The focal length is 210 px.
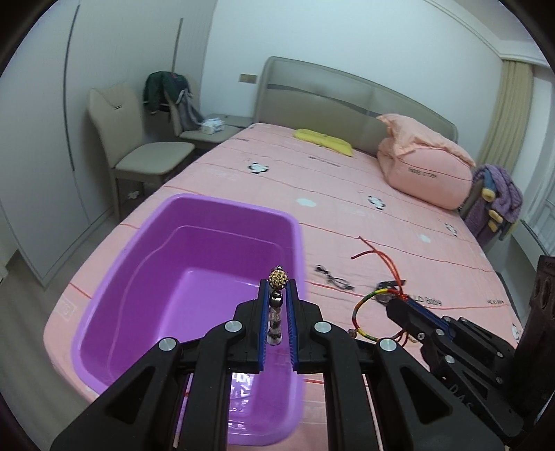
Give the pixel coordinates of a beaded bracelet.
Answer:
[276, 312]

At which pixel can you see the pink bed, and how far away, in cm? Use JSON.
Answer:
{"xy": [347, 222], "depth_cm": 76.2}

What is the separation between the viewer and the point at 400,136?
1.01 m

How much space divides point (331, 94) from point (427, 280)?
5.104 ft

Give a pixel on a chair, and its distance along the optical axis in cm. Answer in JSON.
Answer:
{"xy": [138, 152], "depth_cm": 97.1}

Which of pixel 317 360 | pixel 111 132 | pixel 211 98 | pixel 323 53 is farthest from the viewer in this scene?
pixel 211 98

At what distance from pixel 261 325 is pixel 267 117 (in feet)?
6.22

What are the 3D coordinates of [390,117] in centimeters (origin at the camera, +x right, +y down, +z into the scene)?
(72.8, -74.4, 109.6)

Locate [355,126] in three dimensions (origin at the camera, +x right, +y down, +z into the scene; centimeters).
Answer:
(65.2, -89.5, 154.8)

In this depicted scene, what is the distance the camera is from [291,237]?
13.95 inches

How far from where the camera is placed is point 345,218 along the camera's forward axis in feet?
2.57

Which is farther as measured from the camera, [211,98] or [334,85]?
[211,98]

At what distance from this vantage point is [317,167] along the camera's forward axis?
3.717 feet

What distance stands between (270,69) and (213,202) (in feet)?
5.53

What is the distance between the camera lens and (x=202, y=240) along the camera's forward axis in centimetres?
42.3

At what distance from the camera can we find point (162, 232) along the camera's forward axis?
340 millimetres

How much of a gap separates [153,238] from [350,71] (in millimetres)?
2017

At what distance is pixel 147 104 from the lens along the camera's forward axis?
1.09m

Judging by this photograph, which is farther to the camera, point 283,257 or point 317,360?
point 283,257

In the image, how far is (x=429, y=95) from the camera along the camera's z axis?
1.34 m
